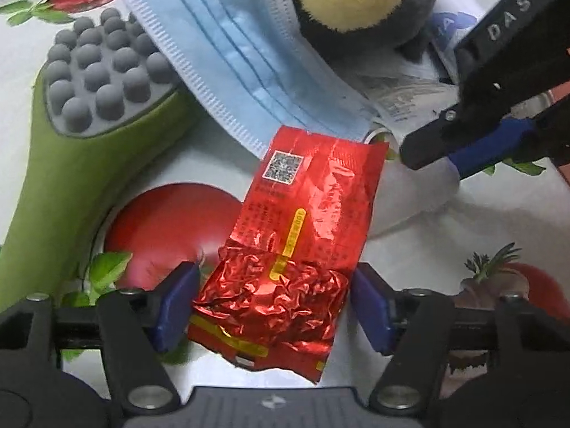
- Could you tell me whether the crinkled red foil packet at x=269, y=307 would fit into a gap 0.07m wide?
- Yes
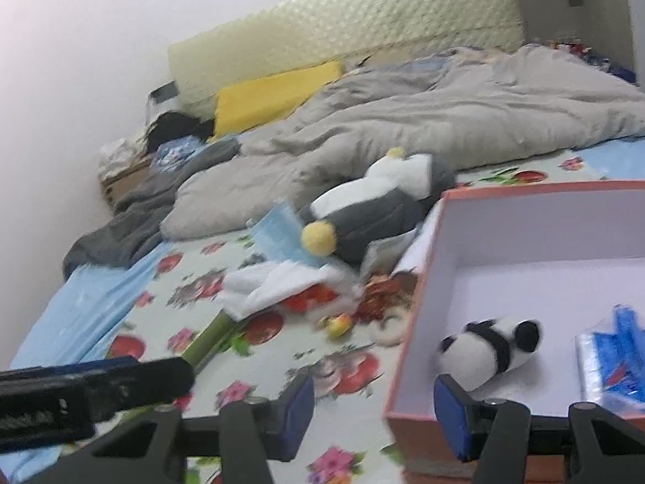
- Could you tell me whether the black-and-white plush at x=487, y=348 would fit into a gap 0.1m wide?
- Yes
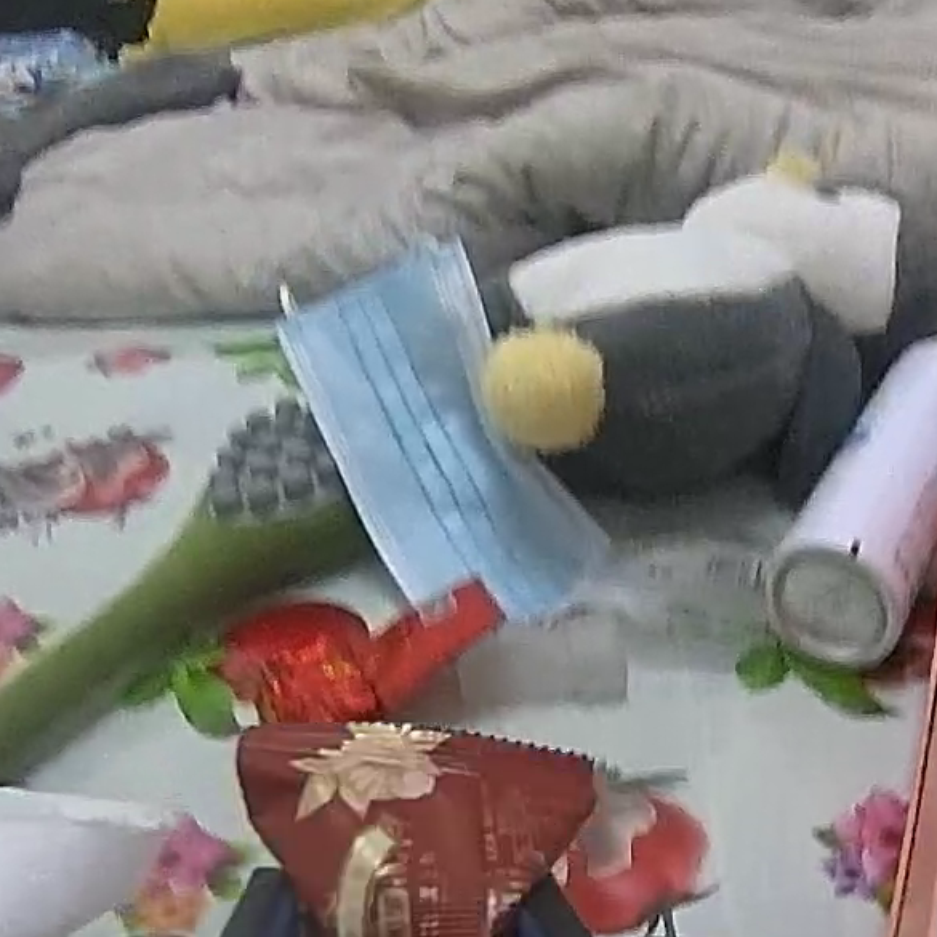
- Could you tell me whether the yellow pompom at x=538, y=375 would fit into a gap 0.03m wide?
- No
